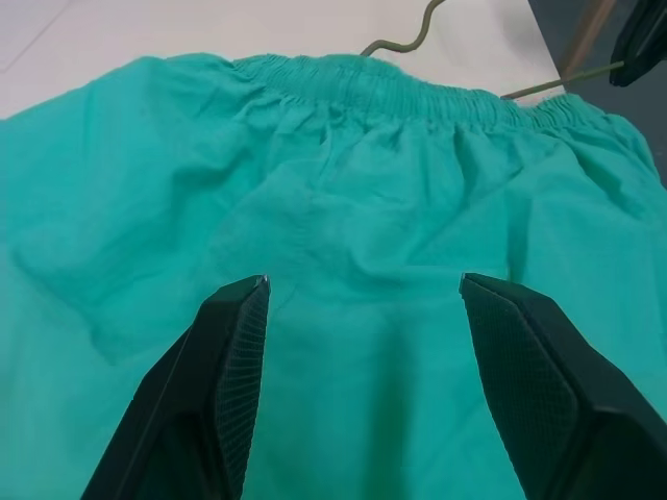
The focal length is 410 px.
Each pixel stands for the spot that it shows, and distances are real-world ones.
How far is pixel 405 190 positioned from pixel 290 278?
70 mm

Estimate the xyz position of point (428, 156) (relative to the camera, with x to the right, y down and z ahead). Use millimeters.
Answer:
(46, -46, 201)

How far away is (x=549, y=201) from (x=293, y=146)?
0.121 metres

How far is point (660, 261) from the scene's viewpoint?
0.545ft

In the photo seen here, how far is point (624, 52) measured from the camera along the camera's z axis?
0.223 metres

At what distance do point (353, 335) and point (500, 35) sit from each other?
284 mm

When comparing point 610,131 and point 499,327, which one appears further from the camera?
point 610,131

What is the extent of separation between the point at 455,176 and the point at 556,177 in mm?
45

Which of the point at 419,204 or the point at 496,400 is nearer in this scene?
the point at 496,400

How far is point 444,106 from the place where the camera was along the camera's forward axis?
21.9 cm

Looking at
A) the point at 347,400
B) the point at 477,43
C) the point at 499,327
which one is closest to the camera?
the point at 499,327

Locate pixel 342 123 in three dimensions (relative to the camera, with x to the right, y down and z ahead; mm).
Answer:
(4, -66, 211)

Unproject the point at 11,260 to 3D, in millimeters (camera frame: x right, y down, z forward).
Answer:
(-124, 4, 155)

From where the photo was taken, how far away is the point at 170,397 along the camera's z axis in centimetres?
6.1

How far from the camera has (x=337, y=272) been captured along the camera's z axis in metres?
0.159

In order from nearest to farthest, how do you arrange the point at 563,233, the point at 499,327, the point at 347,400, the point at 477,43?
the point at 499,327 → the point at 347,400 → the point at 563,233 → the point at 477,43

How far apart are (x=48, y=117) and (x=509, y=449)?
23.3 centimetres

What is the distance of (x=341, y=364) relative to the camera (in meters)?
0.136

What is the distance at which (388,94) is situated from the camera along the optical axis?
217 millimetres

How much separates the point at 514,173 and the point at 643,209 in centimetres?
5.7

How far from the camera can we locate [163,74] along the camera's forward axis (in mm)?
211

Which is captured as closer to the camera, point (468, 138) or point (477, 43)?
point (468, 138)

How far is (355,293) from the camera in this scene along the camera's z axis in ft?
0.508
